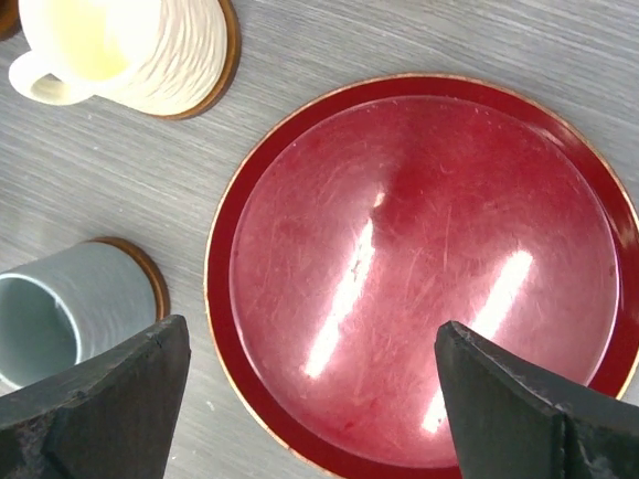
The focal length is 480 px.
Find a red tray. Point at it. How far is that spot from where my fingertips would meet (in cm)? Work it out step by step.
Where the fingertips would meet: at (311, 328), depth ≈ 14.9 cm
Red tray: at (425, 209), depth ≈ 33.8 cm
Ahead = object depth − fingertip depth = 33.8 − 14.9 = 18.9 cm
Right of the fingertips ≈ 7.7 cm
Down from the fingertips ≈ -6.2 cm
Distance = √(ahead² + right² + down²) = √(18.9² + 7.7² + (-6.2)²) = 21.3 cm
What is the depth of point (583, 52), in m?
0.298
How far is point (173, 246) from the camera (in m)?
0.394
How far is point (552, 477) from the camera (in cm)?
7.5
